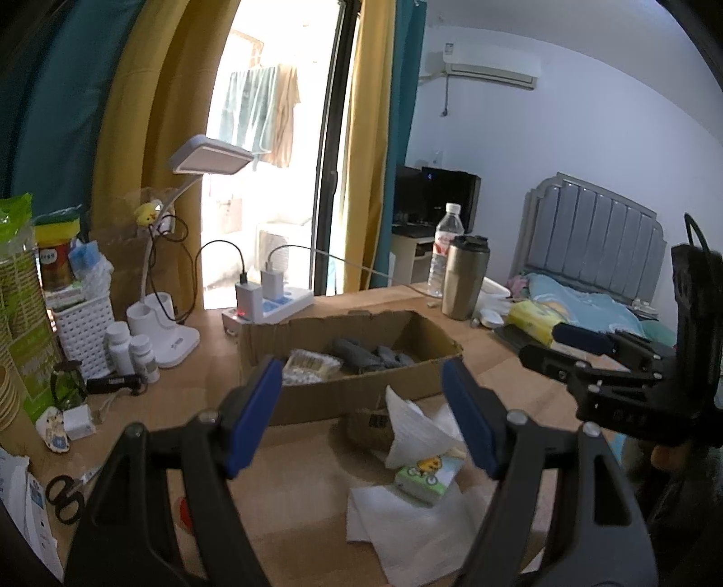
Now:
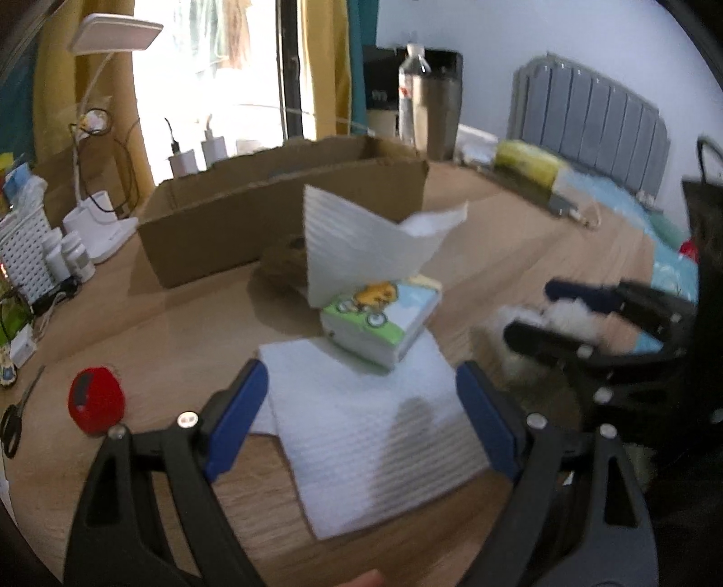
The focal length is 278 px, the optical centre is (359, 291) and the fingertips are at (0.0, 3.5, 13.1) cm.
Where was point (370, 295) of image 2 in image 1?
[426, 464]
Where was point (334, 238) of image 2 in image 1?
[413, 437]
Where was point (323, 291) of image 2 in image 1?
[399, 462]
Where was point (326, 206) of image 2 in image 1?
[411, 417]
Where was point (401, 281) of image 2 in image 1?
[444, 455]
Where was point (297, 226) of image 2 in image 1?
[371, 404]
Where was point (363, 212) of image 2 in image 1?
[431, 423]
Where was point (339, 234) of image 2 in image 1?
[418, 437]
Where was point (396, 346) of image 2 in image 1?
[441, 494]
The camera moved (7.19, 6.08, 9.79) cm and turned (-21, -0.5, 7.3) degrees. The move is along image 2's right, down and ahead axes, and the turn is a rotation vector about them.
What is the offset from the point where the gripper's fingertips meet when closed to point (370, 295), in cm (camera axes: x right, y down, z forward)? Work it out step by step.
Same point in image 1: (426, 464)
Lens distortion: too large to triangulate
Depth ≈ 15.4 cm
Right of the camera = (x - centre x) × depth / focal length = (370 - 359) × 15.4 / 278 = 0.6 cm
Down from the camera = (y - centre y) × depth / focal length = (295 - 291) × 15.4 / 278 = 0.2 cm
From the fingertips = (right, down, depth) - fingertips = (0.6, 0.2, 15.4) - (0.0, 3.5, 13.1) = (0.6, -3.3, 2.3) cm
Would the fingertips close on that exact spot? no
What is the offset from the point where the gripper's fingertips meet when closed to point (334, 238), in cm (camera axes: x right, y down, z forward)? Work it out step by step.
Same point in image 1: (413, 437)
Lens distortion: too large to triangulate
Depth ≈ 13.7 cm
Right of the camera = (x - centre x) × depth / focal length = (334 - 359) × 13.7 / 278 = -1.2 cm
Down from the camera = (y - centre y) × depth / focal length = (238 - 291) × 13.7 / 278 = -2.6 cm
From the fingertips = (right, down, depth) - fingertips = (-1.2, -2.6, 13.7) - (0.0, 3.5, 13.1) = (-1.2, -6.1, 0.6) cm
Would the fingertips close on that exact spot? no
